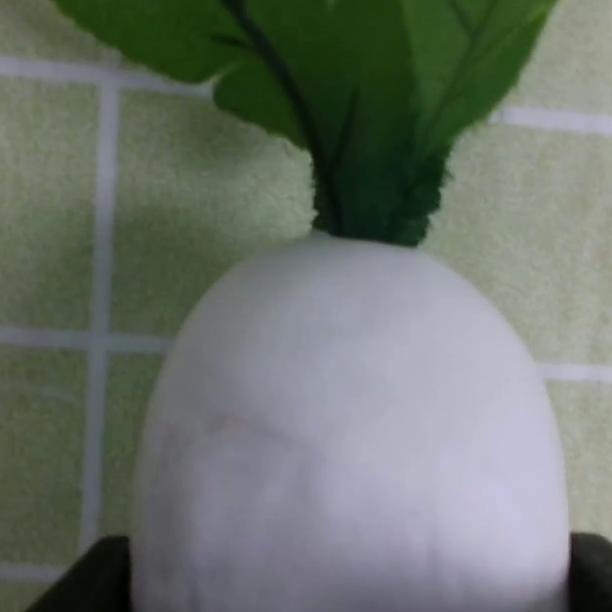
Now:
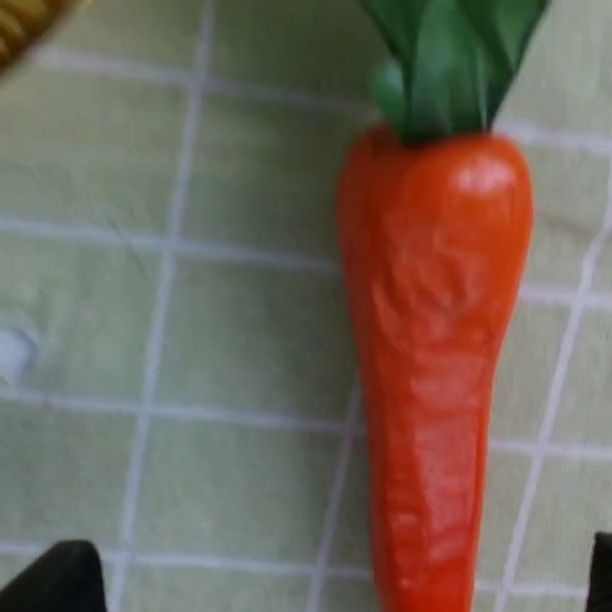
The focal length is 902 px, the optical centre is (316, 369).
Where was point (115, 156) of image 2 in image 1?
out of view
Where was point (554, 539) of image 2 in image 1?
out of view
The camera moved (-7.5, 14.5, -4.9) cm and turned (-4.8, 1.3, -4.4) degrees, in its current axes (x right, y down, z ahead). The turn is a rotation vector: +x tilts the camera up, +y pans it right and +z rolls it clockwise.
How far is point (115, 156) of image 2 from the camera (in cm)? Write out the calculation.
In image 1: out of view, so can't triangulate
Depth by eye: about 20.1 cm
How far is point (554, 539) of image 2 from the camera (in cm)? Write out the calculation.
In image 1: out of view, so can't triangulate
Depth by eye: about 23.8 cm
